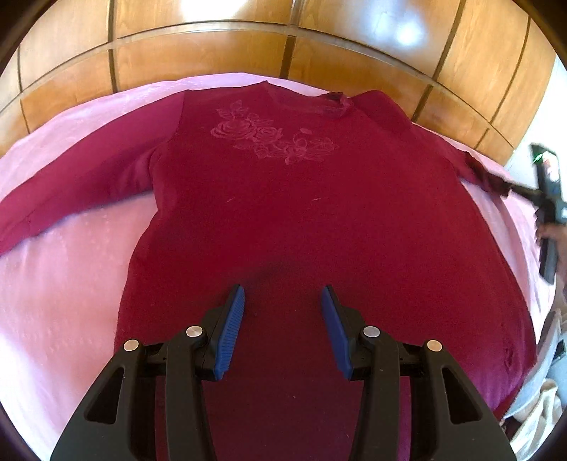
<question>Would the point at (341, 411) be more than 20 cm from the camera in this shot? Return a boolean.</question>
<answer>false</answer>
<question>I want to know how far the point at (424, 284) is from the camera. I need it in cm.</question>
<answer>Depth: 13.6 cm.</answer>
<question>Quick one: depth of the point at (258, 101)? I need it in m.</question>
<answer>The camera is 0.227 m from the point at (258, 101).</answer>
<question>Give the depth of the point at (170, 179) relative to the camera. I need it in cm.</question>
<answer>I'd say 14.5 cm.</answer>
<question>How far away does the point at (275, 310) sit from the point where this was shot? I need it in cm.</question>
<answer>I'd say 11.4 cm.</answer>
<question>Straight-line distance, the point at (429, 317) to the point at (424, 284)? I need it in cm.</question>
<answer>Straight line: 2.6 cm.</answer>
